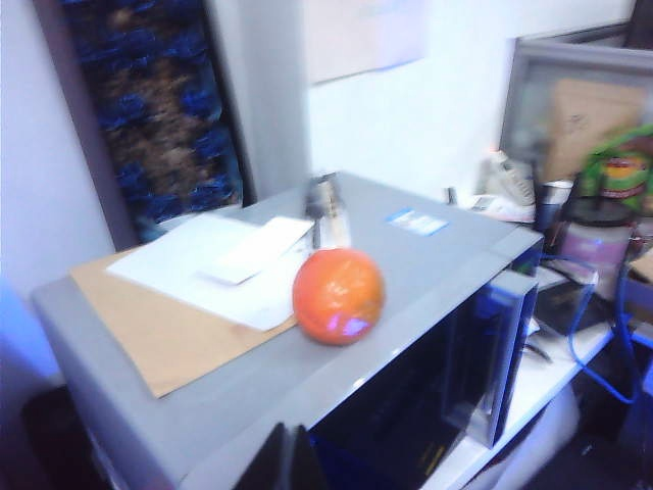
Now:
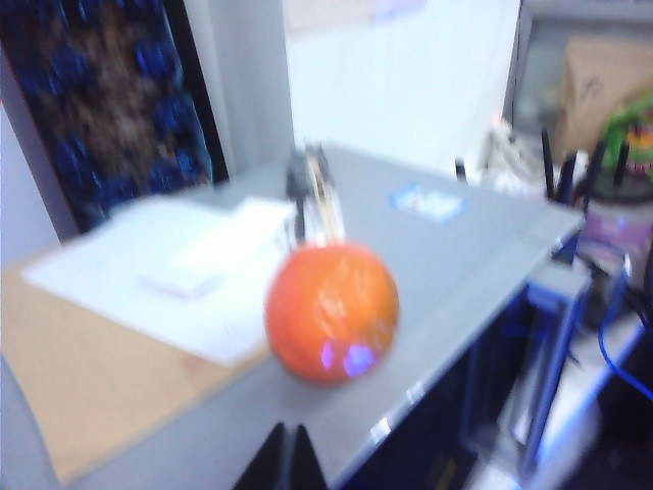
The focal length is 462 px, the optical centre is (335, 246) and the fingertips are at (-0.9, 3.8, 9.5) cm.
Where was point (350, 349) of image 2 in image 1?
[350, 319]
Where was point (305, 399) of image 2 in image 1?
[318, 354]
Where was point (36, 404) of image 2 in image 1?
[131, 352]
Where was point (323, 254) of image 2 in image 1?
[333, 255]
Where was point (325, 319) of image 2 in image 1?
[334, 299]
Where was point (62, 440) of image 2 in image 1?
[153, 373]
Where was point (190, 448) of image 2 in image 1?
[241, 381]
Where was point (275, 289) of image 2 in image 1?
[299, 279]
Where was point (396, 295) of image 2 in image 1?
[384, 285]
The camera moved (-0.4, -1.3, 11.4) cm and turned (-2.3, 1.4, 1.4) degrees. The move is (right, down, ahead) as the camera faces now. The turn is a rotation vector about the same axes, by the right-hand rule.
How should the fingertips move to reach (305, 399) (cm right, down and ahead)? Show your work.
In image 1: (318, 354)
Lens distortion: small
With the camera's turn undone = (318, 354) rotated by (2.3, -1.4, -1.4) degrees = (309, 335)
Shift in y = 335 - 399 = -64 px
Pixels from centre = 335 - 246 = 89 px
Depth = (focal length · move down - pixels from centre · move ahead) / shift = (462 · (-1.3) - 89 · 11.4) / (-64) = (-600.6 - 1014.6) / (-64) = -1615.2 / (-64) = 25.2 cm
Right of the camera = (x - centre x) · depth / focal length = (305 - 335) · 25.2 / 462 = -1.6 cm
Down from the camera = (y - centre y) · depth / focal length = (399 - 246) · 25.2 / 462 = 8.3 cm
Offset = (right, down, depth) - fingertips = (-1.6, 8.3, 25.2) - (-0.9, 3.8, 9.5) = (-0.7, 4.5, 15.7) cm
Between the fingers? no
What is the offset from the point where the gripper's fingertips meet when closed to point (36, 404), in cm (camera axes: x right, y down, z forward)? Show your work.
In image 1: (131, 352)
Lens distortion: small
With the camera's turn undone = (131, 352) rotated by (2.3, -1.4, -1.4) degrees = (122, 339)
Shift in x = 122 - 36 = 86 px
Pixels from centre = 122 - 335 = -213 px
Depth = (focal length · move right - pixels from centre · move ahead) / shift = (462 · (-0.4) - (-213) · 11.4) / 86 = (-184.8 - (-2428.2)) / 86 = 2243.4 / 86 = 26.1 cm
Right of the camera = (x - centre x) · depth / focal length = (36 - 335) · 26.1 / 462 = -16.9 cm
Down from the camera = (y - centre y) · depth / focal length = (404 - 246) · 26.1 / 462 = 8.9 cm
Offset = (right, down, depth) - fingertips = (-16.9, 8.9, 26.1) - (-0.9, 3.8, 9.5) = (-16.0, 5.1, 16.6) cm
Between the fingers? no
